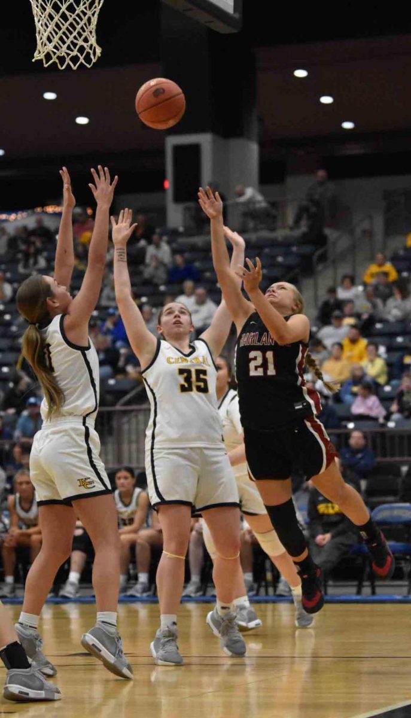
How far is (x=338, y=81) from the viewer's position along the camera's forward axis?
25516 mm

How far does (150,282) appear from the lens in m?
21.9

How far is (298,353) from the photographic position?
7.01 metres

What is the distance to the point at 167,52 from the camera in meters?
22.6

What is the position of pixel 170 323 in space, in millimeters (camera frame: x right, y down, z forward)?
(-219, -218, 7156)

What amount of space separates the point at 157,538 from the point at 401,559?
2551 mm

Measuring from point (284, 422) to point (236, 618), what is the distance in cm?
175

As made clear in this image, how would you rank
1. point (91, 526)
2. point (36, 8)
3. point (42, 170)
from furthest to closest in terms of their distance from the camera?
point (42, 170), point (36, 8), point (91, 526)

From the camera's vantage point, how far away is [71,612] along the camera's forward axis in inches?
423

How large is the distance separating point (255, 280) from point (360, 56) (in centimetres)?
1827

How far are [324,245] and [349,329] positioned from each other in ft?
17.6

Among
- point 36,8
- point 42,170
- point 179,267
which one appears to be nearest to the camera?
point 36,8

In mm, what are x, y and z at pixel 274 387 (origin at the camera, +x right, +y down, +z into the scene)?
(414, 171, 6918)

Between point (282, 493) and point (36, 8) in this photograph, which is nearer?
point (282, 493)

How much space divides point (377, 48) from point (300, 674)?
1884 cm

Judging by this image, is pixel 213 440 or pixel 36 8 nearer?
pixel 213 440

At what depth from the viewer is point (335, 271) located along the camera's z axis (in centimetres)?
2220

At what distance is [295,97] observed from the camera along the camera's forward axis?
2639cm

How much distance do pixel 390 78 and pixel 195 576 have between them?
16118mm

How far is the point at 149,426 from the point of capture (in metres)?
7.11

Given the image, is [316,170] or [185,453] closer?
[185,453]

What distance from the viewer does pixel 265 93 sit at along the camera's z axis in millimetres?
26094

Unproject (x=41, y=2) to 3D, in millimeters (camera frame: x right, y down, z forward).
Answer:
(-1242, -2699, 8719)
